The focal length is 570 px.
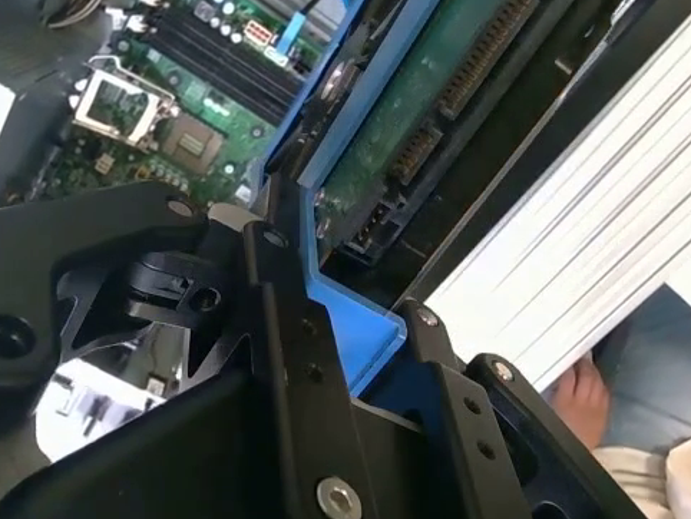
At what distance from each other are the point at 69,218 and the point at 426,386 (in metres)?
0.07

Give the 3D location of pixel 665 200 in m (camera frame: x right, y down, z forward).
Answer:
(0.287, -0.054, 0.528)

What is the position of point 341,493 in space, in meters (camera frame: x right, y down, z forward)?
(0.000, 0.027, 0.066)

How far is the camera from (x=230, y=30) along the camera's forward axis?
0.40 m

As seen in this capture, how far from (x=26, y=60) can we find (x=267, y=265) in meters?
0.31

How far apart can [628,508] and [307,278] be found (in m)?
0.07

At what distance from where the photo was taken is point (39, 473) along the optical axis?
58 mm

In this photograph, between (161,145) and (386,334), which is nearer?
(386,334)

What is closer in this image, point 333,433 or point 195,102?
point 333,433

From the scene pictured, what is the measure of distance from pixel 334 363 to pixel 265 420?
0.02m

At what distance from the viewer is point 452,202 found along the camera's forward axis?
0.445 ft

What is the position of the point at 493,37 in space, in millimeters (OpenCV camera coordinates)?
(32, -47, 122)

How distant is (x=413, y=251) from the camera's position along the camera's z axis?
139 mm

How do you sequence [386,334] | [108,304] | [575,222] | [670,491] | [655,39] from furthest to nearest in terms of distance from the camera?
[670,491] → [575,222] → [655,39] → [386,334] → [108,304]

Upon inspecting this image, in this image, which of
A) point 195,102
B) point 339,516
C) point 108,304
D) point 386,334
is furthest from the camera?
point 195,102

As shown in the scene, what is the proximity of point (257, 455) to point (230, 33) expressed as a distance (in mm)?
392

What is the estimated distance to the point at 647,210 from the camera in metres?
0.53

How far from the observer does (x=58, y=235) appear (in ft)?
0.27

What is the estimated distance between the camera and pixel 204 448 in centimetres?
7.0

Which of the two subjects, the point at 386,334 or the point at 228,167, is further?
the point at 228,167

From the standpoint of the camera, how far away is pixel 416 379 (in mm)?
108

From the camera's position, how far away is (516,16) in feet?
0.39

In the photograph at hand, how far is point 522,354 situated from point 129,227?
573mm
